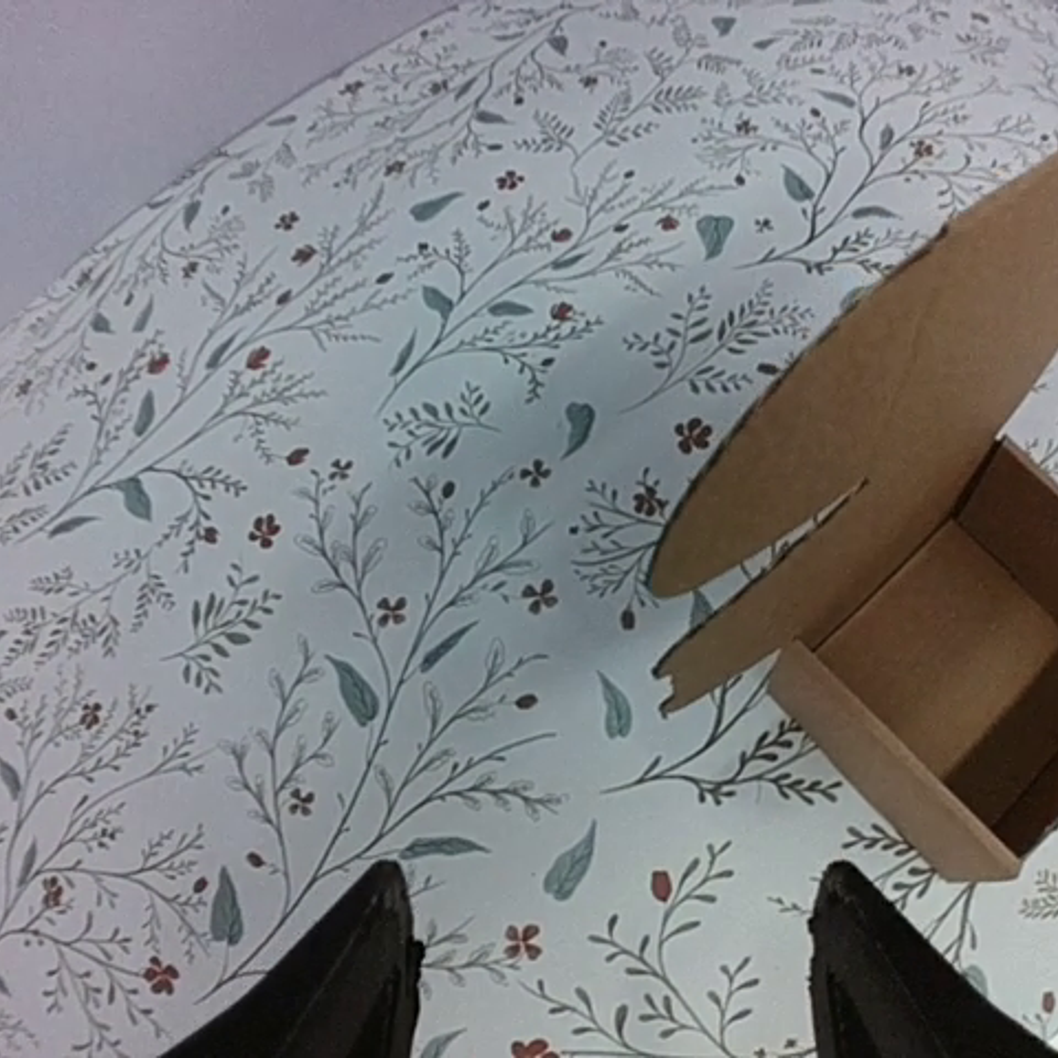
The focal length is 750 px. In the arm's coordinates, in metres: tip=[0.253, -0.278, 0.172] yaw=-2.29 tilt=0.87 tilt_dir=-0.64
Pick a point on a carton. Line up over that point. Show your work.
Carton: at (973, 644)
Going straight down, the gripper lands at: (656, 868)
Gap right in the picture ≈ 0.125 m
Gap up in the picture ≈ 0.076 m
Picture right, in the arm's axes = (cos(yaw), sin(yaw)) = (cos(-2.29), sin(-2.29)) = (-0.659, -0.752)
Picture up, in the arm's axes = (-sin(yaw), cos(yaw)) = (0.752, -0.659)
Move = gap right × picture right + gap up × picture up = 0.125 × (-0.659, -0.752) + 0.076 × (0.752, -0.659) = (-0.025, -0.144) m
Goal = tip + move = (0.253, -0.278) + (-0.025, -0.144) = (0.228, -0.422) m
Length of the move = √((-0.025)² + (-0.144)²) = 0.146 m
Lined up before moving (within 0.02 m)? 0.146 ≥ 0.02, so no
